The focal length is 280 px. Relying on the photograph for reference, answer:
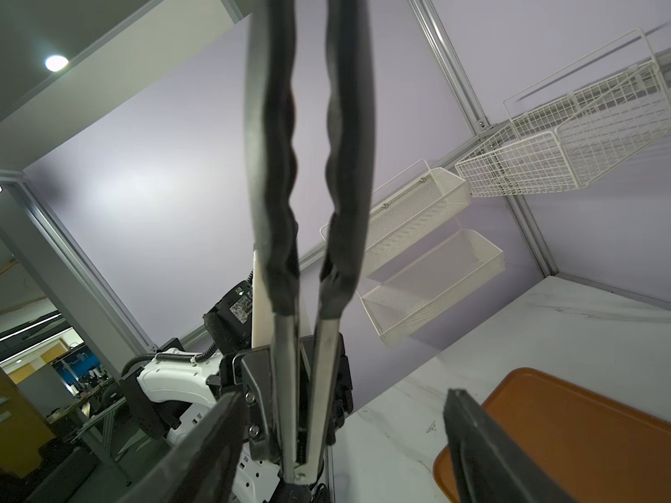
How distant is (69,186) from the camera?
0.702m

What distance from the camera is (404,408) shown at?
0.669 metres

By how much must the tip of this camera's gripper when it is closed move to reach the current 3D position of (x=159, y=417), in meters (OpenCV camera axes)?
(-0.270, 0.191, 0.350)

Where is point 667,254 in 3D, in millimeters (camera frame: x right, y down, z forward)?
(574, 5, 472)

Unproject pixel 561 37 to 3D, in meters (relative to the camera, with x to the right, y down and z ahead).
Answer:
(0.358, -0.318, 0.426)

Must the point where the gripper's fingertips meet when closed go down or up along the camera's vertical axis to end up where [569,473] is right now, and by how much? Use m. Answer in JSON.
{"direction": "down", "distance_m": 0.239}

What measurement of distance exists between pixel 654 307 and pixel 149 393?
875 mm

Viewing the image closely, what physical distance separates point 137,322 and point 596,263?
1138mm

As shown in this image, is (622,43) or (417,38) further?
(417,38)

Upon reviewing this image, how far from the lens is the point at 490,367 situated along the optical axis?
0.616 meters

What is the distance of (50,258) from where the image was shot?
2.397 feet

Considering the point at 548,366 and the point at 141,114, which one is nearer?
the point at 548,366

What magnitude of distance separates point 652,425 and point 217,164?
90.5 cm

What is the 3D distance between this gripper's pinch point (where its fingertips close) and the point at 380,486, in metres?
0.589

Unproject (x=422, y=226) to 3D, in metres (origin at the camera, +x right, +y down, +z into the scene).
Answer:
(0.196, -0.052, 0.623)

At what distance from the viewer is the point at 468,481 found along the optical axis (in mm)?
83

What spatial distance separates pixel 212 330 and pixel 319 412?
0.664 feet

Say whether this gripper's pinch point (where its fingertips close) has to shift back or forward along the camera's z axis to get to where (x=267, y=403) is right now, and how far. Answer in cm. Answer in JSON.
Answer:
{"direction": "forward", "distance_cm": 10.4}

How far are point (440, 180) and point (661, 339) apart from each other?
46.8 centimetres

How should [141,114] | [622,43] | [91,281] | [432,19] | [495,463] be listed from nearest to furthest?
[495,463]
[622,43]
[432,19]
[141,114]
[91,281]

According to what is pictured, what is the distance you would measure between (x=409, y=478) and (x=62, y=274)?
0.926m

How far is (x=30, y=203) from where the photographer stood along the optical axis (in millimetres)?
689

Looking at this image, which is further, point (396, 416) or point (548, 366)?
point (396, 416)

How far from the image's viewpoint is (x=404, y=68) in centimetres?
67.4

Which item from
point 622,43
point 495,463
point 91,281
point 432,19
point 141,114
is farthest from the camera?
point 91,281

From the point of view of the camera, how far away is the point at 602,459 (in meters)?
0.381

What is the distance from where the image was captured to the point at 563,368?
1.702ft
